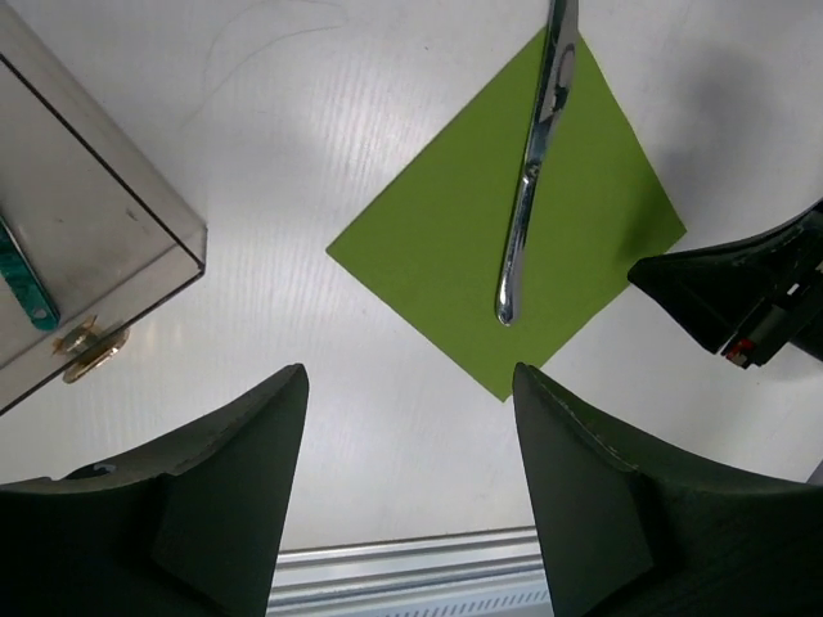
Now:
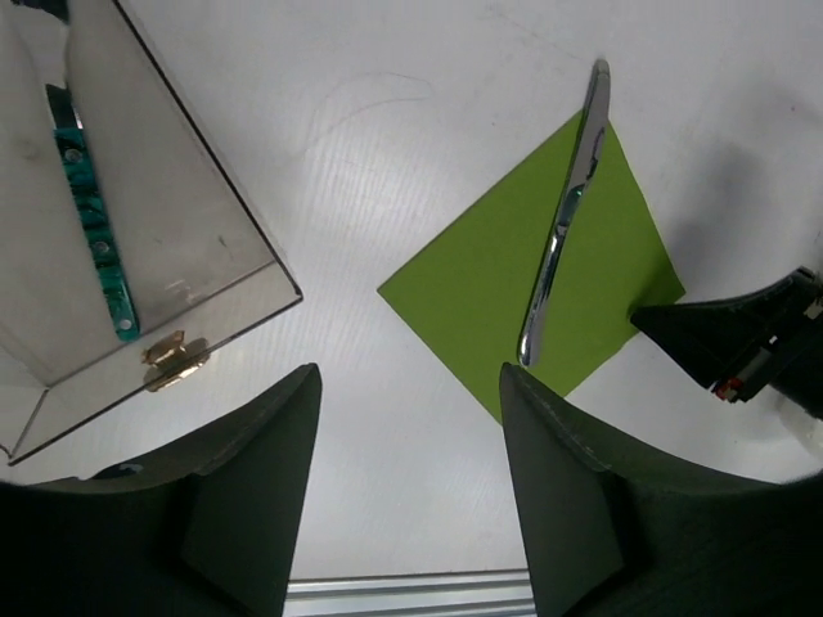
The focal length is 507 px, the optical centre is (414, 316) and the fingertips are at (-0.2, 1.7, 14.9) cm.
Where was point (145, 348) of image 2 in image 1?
[60, 337]
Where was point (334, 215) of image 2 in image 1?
[252, 173]
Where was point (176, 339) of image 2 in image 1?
[88, 324]
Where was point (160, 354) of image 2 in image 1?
[73, 341]
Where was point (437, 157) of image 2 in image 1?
[364, 95]
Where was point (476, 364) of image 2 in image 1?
[450, 324]
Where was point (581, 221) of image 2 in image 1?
[555, 157]
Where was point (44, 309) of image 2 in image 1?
out of view
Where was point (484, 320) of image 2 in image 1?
[452, 277]
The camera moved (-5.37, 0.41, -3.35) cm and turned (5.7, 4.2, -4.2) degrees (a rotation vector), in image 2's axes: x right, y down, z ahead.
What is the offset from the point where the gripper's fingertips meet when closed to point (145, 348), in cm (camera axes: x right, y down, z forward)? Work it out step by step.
Same point in image 1: (60, 337)
Lens distortion: small
With the camera's turn undone = (60, 337) rotated by (-5.7, -4.2, 4.2) degrees = (-4, 361)
Shift in x = -4 - 145 = -149 px
Pixels from centre = -4 - 414 = -418 px
Depth = (focal length * move right - pixels from centre * move ahead) / shift = (507 * (-5.37) - (-418) * (-3.35)) / (-149) = (-2722.59 - 1400.3) / (-149) = -4122.89 / (-149) = 27.7 cm
Right of the camera ≈ -14.9 cm
Down from the camera ≈ 1.8 cm
Offset = (right, down, depth) - fingertips = (-14.9, 1.8, 27.7) - (-0.2, 1.7, 14.9) = (-14.7, 0.1, 12.8) cm
Would closing now pinch that exact spot? no
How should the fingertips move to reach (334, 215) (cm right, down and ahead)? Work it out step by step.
Same point in image 1: (252, 173)
Lens distortion: small
With the camera's turn undone = (252, 173) rotated by (-5.7, -4.2, 4.2) degrees = (224, 210)
Shift in x = 224 - 334 = -110 px
Pixels from centre = 224 - 414 = -190 px
Depth = (focal length * move right - pixels from centre * move ahead) / shift = (507 * (-5.37) - (-190) * (-3.35)) / (-110) = (-2722.59 - 636.5) / (-110) = -3359.09 / (-110) = 30.5 cm
Right of the camera = (x - centre x) * depth / focal length = (334 - 414) * 30.5 / 507 = -4.8 cm
Down from the camera = (y - centre y) * depth / focal length = (215 - 316) * 30.5 / 507 = -6.1 cm
Offset = (right, down, depth) - fingertips = (-4.8, -6.1, 30.5) - (-0.2, 1.7, 14.9) = (-4.6, -7.8, 15.6) cm
Would closing now pinch that exact spot? no
